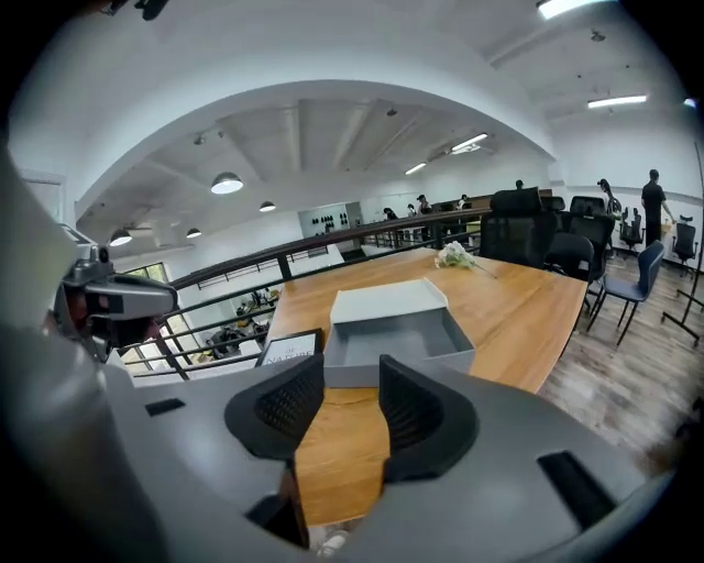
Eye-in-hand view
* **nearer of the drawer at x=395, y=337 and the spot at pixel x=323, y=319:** The drawer at x=395, y=337
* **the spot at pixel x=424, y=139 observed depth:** 3.893 metres
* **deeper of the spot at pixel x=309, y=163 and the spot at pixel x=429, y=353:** The spot at pixel x=309, y=163
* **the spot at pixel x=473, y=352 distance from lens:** 0.198 metres
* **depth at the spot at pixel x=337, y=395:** 0.243 metres
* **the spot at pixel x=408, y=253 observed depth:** 1.130 metres
